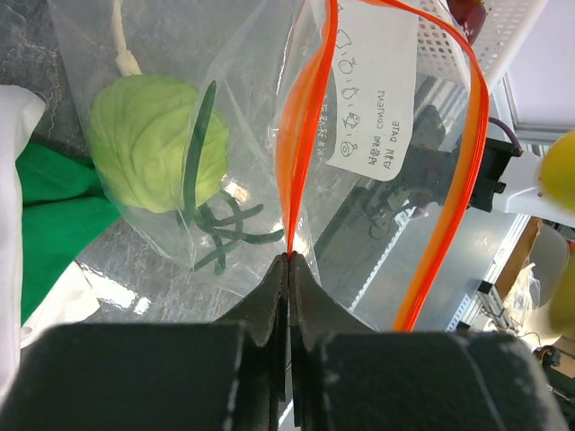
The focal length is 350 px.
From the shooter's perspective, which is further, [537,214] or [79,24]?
[537,214]

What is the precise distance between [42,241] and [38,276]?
0.081 feet

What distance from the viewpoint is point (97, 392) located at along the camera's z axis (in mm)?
30

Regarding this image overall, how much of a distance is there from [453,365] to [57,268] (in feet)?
0.972

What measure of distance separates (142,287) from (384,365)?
0.342 metres

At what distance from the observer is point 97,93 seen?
10.72 inches

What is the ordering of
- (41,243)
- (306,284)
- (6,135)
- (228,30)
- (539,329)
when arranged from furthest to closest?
(539,329) > (228,30) > (41,243) > (6,135) > (306,284)

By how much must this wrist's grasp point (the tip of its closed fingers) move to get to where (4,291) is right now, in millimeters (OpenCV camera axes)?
(-157, 23, 42)

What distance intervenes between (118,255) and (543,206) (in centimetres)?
43.5

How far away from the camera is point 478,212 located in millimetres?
721

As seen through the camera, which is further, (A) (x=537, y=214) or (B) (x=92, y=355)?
(A) (x=537, y=214)

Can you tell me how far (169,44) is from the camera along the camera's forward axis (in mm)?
295

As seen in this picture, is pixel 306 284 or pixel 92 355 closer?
pixel 92 355

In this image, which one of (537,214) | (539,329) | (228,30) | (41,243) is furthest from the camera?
(539,329)

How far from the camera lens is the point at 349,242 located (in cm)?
50.1

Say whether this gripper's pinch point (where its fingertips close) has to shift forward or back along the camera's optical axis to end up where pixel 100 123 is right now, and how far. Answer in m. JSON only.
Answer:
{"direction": "forward", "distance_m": 0.118}

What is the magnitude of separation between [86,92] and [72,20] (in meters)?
0.049

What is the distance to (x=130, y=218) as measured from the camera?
30.4 centimetres

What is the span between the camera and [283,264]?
132 mm

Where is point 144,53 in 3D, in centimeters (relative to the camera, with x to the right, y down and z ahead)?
(-12.1, -13.3, 28.5)

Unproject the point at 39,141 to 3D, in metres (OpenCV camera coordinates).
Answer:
(-0.187, -0.056, 0.257)

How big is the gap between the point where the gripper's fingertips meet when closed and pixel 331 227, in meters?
0.327

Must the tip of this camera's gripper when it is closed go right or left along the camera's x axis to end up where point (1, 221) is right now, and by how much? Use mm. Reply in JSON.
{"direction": "left", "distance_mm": 161}

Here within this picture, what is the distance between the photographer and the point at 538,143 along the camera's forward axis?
2.354 ft

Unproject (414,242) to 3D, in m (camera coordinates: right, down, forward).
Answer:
(0.209, 0.045, 0.605)

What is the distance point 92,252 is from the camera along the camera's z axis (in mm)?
299

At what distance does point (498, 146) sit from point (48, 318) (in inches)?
19.17
